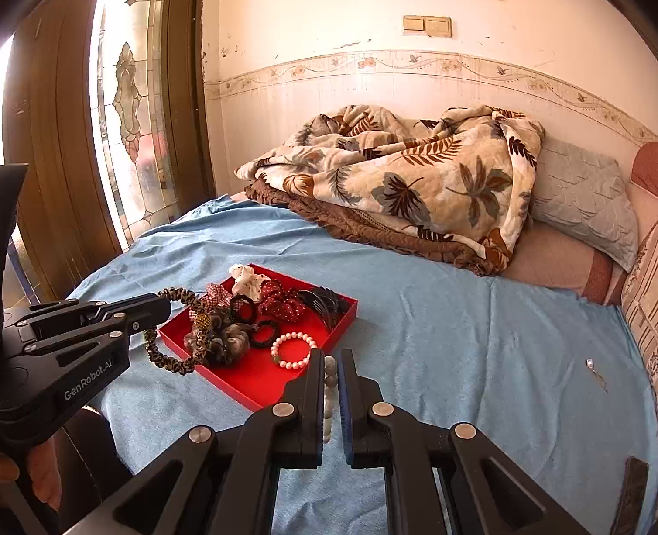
Input: How far from the camera would you say the point at (x=355, y=385) is?
Output: The point at (x=355, y=385) sits about 9.0 cm away.
Input: How far is the blue sheet seen at (x=461, y=333) from where the picture was taken?
Output: That's 40.2 cm.
Input: Distance of the point at (x=383, y=72) from the lens?
Output: Close to 73.9 cm.
